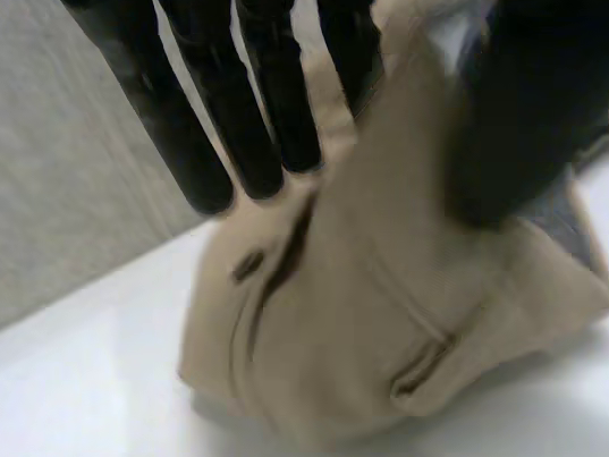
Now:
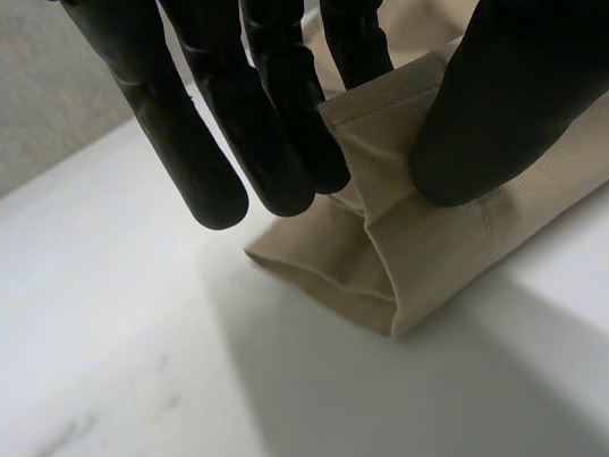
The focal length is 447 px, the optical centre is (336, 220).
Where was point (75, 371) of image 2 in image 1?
out of view
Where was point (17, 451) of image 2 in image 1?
out of view
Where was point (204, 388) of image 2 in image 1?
out of view
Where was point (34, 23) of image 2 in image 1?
out of view
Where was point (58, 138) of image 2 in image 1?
out of view
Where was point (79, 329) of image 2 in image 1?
out of view
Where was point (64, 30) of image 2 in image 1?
out of view
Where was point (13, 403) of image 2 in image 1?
out of view
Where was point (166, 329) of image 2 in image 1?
out of view
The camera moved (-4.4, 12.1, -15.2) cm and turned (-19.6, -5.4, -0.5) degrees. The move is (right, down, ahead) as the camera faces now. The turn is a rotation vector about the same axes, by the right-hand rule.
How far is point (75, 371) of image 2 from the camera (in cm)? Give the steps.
Match in image 1: out of view, so can't triangulate
Estimated depth ≈ 20.2 cm
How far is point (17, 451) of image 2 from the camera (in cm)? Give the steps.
Match in image 1: out of view, so can't triangulate
Estimated depth ≈ 17.5 cm
